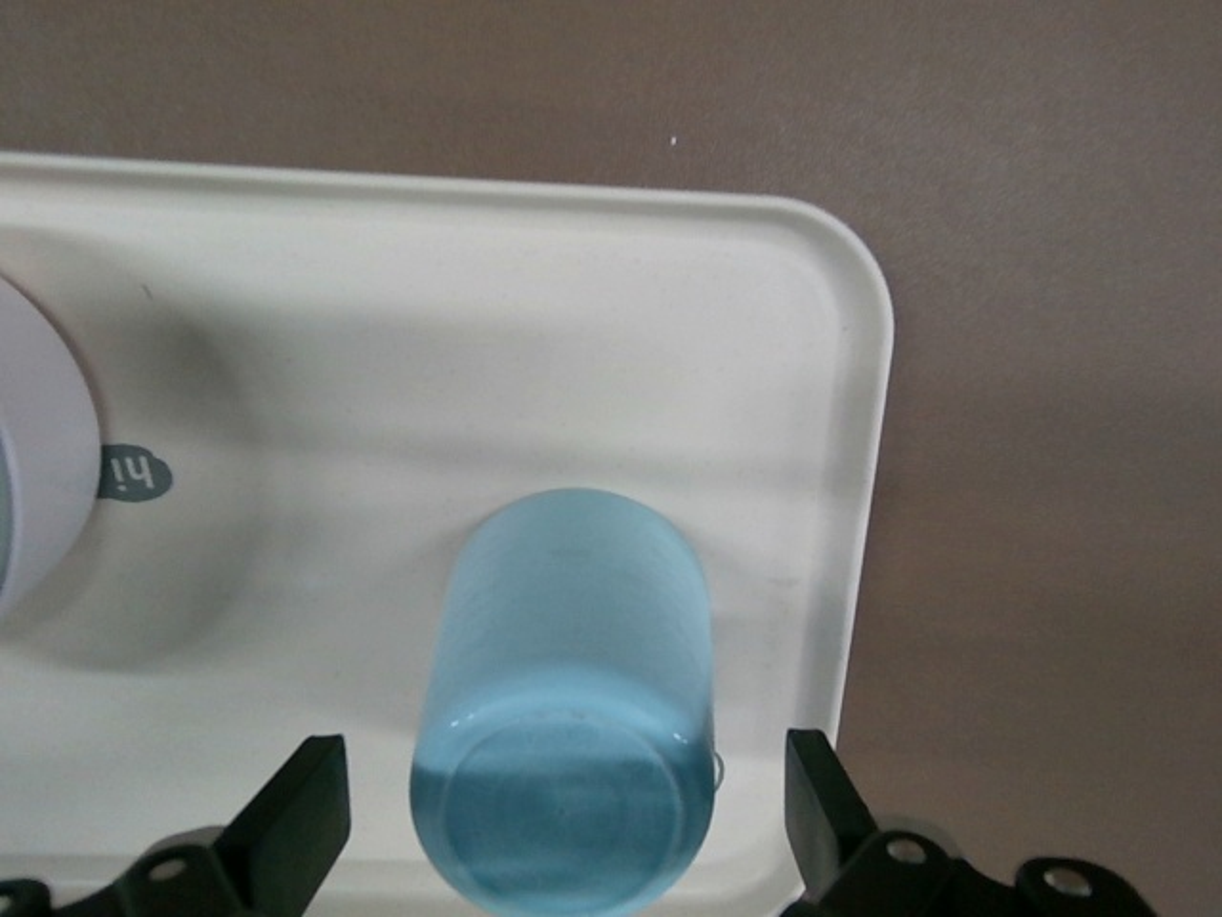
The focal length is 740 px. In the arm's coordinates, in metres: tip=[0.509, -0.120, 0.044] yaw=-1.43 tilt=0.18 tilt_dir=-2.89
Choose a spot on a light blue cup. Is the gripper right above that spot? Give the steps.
Light blue cup: pixel (562, 768)
Going straight down, the gripper lands at: (570, 746)
Gap right in the picture ≈ 0.001 m
Gap up in the picture ≈ 0.020 m (measured parallel to the ground, though from here the point appears below the landing spot)
Picture right, in the arm's axes = (cos(yaw), sin(yaw)) = (cos(-1.43), sin(-1.43)) = (0.140, -0.990)
Picture up, in the arm's axes = (-sin(yaw), cos(yaw)) = (0.990, 0.140)
Move = gap right × picture right + gap up × picture up = 0.001 × (0.140, -0.990) + 0.020 × (0.990, 0.140) = (0.020, 0.002) m
Goal = tip + move = (0.509, -0.120) + (0.020, 0.002) = (0.529, -0.118) m
Length of the move = √(0.020² + 0.002²) = 0.02010 m
Lined up (within 0.02 m)? 0.02010 ≥ 0.02, so no
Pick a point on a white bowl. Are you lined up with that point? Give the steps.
White bowl: pixel (48, 419)
Going straight down, the gripper lands at: (570, 746)
Gap right in the picture ≈ -0.114 m
Gap up in the picture ≈ 0.074 m
Picture right, in the arm's axes = (cos(yaw), sin(yaw)) = (cos(-1.43), sin(-1.43)) = (0.140, -0.990)
Picture up, in the arm's axes = (-sin(yaw), cos(yaw)) = (0.990, 0.140)
Move = gap right × picture right + gap up × picture up = -0.114 × (0.140, -0.990) + 0.074 × (0.990, 0.140) = (0.057, 0.123) m
Goal = tip + move = (0.509, -0.120) + (0.057, 0.123) = (0.566, 0.003) m
Length of the move = √(0.057² + 0.123²) = 0.136 m
Lined up (within 0.02 m)? 0.136 ≥ 0.02, so no
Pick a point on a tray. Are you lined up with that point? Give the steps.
Tray: pixel (358, 362)
Going straight down, the gripper lands at: (570, 746)
Gap right in the picture ≈ -0.054 m
Gap up in the picture ≈ 0.080 m
Picture right, in the arm's axes = (cos(yaw), sin(yaw)) = (cos(-1.43), sin(-1.43)) = (0.140, -0.990)
Picture up, in the arm's axes = (-sin(yaw), cos(yaw)) = (0.990, 0.140)
Move = gap right × picture right + gap up × picture up = -0.054 × (0.140, -0.990) + 0.080 × (0.990, 0.140) = (0.072, 0.065) m
Goal = tip + move = (0.509, -0.120) + (0.072, 0.065) = (0.581, -0.055) m
Length of the move = √(0.072² + 0.065²) = 0.097 m
Lined up (within 0.02 m)? 0.097 ≥ 0.02, so no
